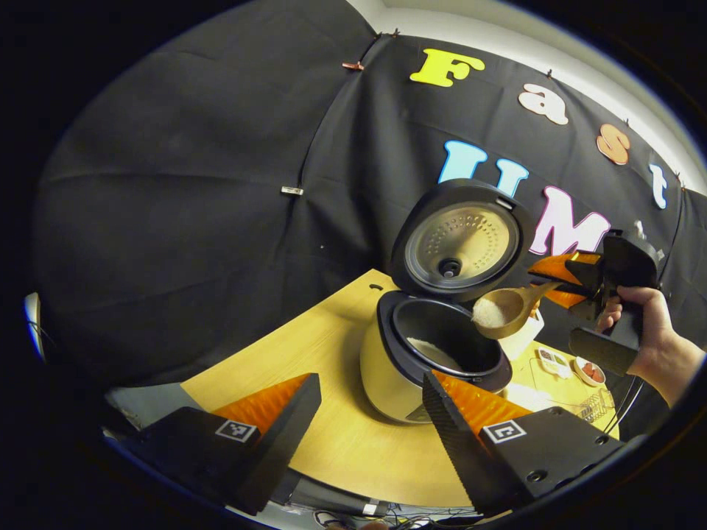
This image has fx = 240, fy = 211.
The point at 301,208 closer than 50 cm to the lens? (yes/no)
no
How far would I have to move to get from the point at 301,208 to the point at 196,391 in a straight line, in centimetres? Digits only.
82.8
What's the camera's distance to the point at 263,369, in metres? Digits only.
0.337
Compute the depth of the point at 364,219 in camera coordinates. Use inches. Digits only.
35.7
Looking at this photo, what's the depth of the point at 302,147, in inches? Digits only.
31.5
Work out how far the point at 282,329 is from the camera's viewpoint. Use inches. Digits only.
17.9
